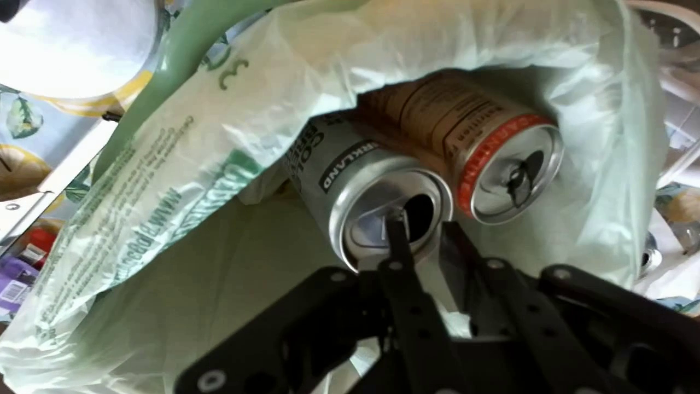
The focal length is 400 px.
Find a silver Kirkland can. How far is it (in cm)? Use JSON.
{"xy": [363, 184], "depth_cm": 16.0}
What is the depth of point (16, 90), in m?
0.30
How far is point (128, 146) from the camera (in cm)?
14.6
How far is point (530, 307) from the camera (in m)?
0.10
